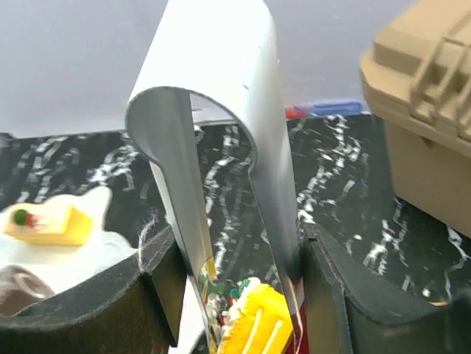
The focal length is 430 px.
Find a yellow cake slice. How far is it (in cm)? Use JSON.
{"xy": [51, 224], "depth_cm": 35.3}
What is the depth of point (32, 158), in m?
0.706
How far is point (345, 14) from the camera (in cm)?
50.8
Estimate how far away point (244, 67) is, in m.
0.085
